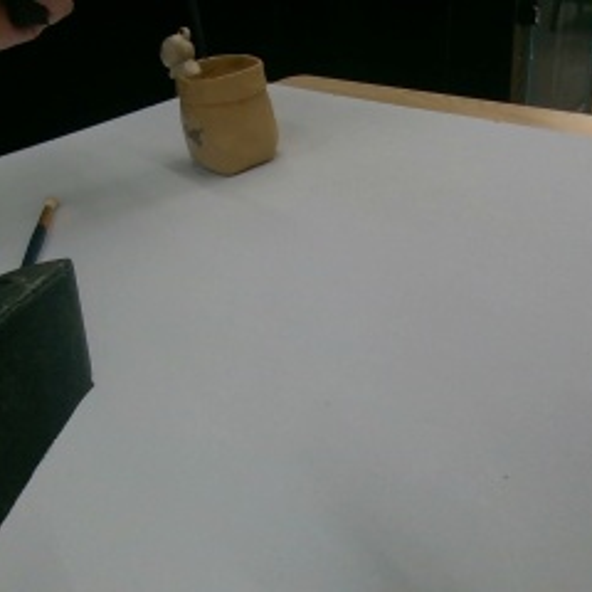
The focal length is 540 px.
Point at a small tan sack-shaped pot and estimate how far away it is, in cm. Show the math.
Position in the image: (223, 94)
Edges: (182, 123), (269, 106)
Span in the image = √((269 - 182)² + (123 - 106)²) = 89 px
Physical span ≈ 7.0 cm
Distance = focal length × physical span / span in the image = 540 × 7.0 / 89 = 42.5 cm
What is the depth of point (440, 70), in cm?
148.1
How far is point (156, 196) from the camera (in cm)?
42.6
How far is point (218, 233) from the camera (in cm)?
35.9
